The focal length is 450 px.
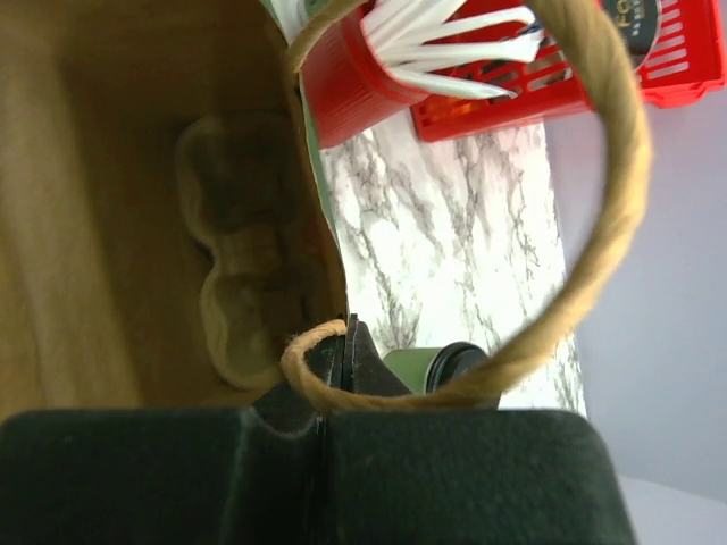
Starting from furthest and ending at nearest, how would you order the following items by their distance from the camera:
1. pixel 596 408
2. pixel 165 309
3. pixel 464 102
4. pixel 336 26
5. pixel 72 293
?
pixel 596 408 > pixel 464 102 > pixel 336 26 > pixel 165 309 > pixel 72 293

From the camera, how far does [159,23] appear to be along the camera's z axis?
194 mm

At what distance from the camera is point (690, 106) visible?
0.570 meters

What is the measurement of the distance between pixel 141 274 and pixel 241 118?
0.399 ft

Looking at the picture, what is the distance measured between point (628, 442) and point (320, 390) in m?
0.792

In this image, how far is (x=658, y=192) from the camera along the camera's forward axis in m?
0.617

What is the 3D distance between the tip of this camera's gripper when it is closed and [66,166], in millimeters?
167

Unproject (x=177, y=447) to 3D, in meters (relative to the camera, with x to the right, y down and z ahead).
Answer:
(-0.014, 0.013, 0.032)

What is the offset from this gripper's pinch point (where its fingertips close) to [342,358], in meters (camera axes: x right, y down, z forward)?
(0.000, 0.001, -0.037)

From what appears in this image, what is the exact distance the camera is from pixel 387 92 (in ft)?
1.125

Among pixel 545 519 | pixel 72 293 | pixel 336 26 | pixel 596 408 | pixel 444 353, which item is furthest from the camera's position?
pixel 596 408

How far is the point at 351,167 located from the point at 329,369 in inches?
16.09

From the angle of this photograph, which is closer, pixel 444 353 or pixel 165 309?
pixel 165 309

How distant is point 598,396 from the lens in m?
0.737

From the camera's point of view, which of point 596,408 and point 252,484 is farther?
point 596,408

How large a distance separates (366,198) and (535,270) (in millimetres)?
330

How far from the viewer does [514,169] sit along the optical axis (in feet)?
2.184

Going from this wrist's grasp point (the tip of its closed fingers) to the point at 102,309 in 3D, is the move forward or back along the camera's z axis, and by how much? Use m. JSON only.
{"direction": "forward", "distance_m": 0.077}

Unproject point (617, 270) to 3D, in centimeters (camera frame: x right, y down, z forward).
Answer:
(38.5, -0.6, 68.1)

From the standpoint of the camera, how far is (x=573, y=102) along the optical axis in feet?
1.223

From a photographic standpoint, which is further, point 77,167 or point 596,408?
point 596,408

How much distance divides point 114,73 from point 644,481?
2.796 ft

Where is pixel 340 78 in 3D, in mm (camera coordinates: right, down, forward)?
(-21, -155, 352)

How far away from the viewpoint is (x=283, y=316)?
1.103ft

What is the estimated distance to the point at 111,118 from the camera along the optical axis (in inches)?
9.47

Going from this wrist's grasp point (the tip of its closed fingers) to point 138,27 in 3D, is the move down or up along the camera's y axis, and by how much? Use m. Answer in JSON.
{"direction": "up", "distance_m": 0.129}

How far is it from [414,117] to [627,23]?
0.816 feet
